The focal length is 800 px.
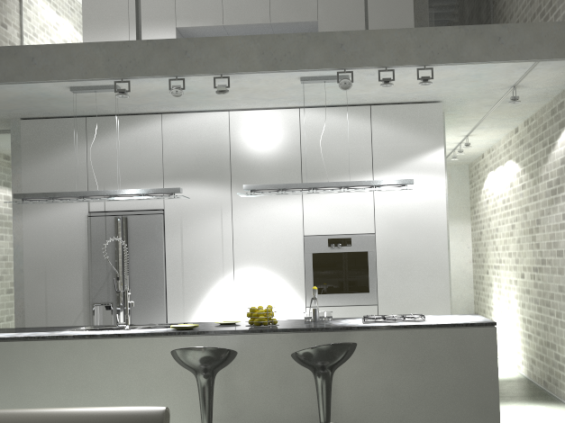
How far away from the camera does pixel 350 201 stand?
7815 millimetres

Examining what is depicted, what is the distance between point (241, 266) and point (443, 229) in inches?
79.4

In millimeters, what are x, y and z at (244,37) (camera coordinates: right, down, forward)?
(-301, -1395, 6465)

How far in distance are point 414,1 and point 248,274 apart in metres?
5.03

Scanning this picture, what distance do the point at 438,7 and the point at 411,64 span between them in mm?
4927

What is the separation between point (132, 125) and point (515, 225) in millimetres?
4788

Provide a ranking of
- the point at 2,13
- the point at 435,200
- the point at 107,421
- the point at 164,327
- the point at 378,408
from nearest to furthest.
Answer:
the point at 107,421 → the point at 378,408 → the point at 164,327 → the point at 435,200 → the point at 2,13

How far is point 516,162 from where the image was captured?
9.57 metres

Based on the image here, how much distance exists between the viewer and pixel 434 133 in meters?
7.78

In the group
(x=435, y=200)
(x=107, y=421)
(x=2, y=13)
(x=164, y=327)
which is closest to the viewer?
(x=107, y=421)

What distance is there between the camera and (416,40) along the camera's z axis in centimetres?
635

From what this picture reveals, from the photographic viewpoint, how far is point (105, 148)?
805 centimetres

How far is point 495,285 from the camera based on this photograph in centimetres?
1125

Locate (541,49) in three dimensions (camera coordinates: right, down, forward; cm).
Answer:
(204, -128, 626)

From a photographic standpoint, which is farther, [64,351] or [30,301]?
[30,301]

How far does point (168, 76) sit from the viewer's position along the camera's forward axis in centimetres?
652

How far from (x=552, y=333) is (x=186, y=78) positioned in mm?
4498

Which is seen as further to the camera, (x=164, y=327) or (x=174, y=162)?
(x=174, y=162)

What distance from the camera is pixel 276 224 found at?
786 cm

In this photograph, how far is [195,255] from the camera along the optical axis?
26.0 feet

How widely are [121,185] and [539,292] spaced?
459 centimetres

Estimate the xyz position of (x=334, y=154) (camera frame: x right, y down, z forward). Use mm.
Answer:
(515, -561, 7854)

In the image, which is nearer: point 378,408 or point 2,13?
point 378,408
